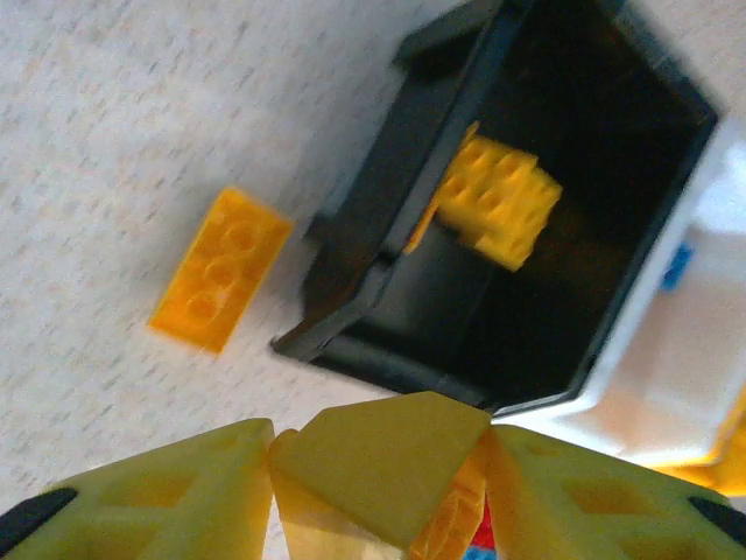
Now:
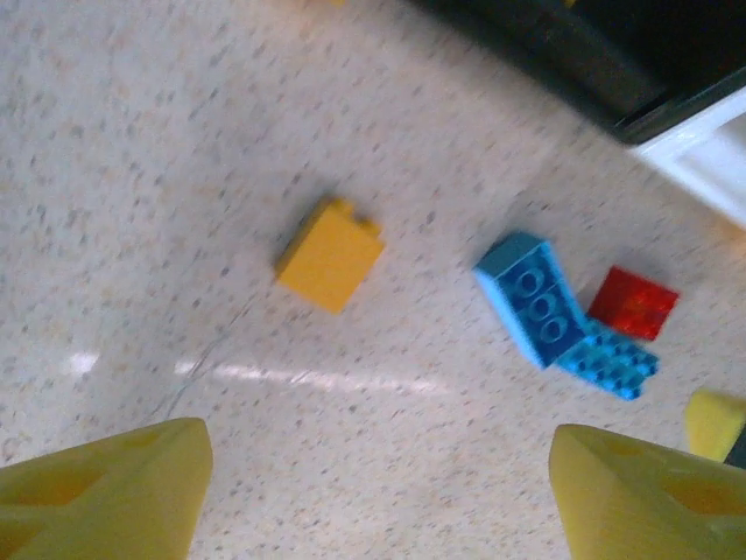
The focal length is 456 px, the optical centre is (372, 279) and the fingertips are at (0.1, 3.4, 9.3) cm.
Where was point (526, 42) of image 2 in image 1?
[381, 376]
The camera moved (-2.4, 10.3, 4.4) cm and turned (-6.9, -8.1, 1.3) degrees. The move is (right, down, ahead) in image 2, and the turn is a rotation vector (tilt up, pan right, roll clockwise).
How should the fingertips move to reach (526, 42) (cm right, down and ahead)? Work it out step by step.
In image 1: (381, 376)
Lens distortion: small
Without the rotation = (381, 376) rotated by (6.9, 8.1, -1.3) degrees = (447, 320)
Shift in y = 320 - 42 = 278 px
Pixels from centre = 320 - 279 = 41 px
Depth = (focal length * move down - pixels from centre * move ahead) / shift = (456 * 10.3 - 41 * 4.4) / 278 = (4696.8 - 180.4) / 278 = 4516.4 / 278 = 16.2 cm
Right of the camera ≈ 5.6 cm
Down from the camera ≈ -8.5 cm
From the fingertips = (right, down, depth) - fingertips = (5.6, -8.5, 16.2) - (0.1, 3.4, 9.3) = (5.5, -11.9, 6.9) cm
Is that point where the fingertips would close? no
